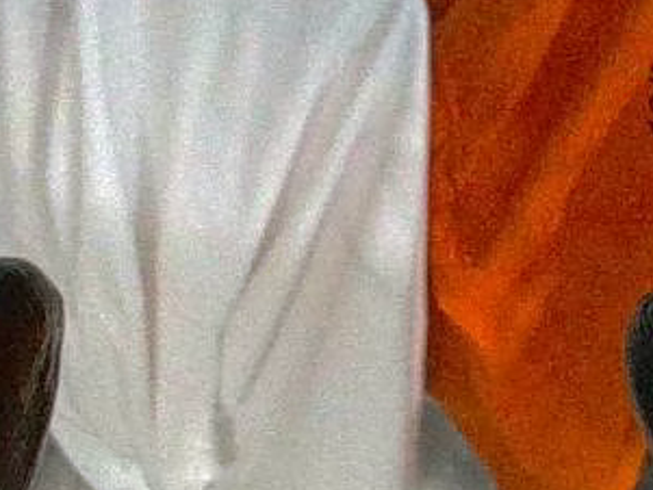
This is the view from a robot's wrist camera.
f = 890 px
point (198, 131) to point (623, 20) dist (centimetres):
22
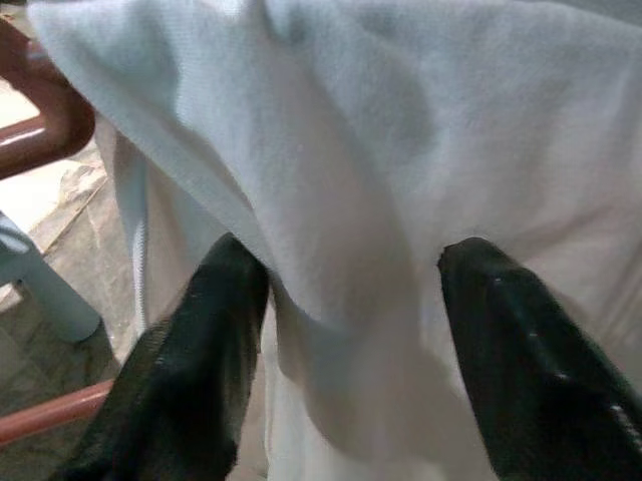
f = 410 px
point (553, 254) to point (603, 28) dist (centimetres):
5
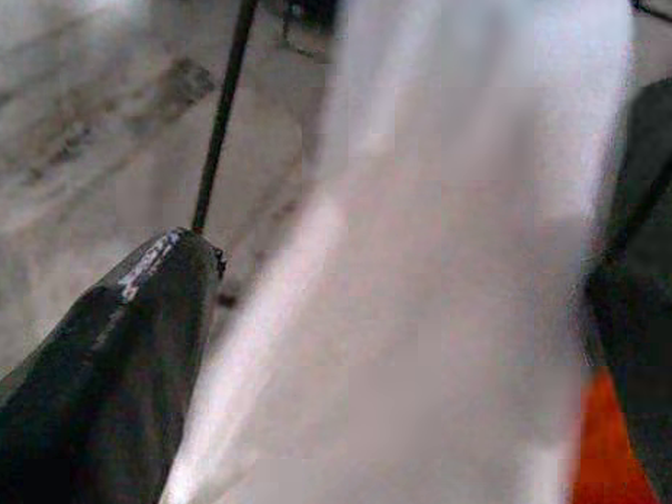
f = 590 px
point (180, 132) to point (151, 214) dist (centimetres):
18
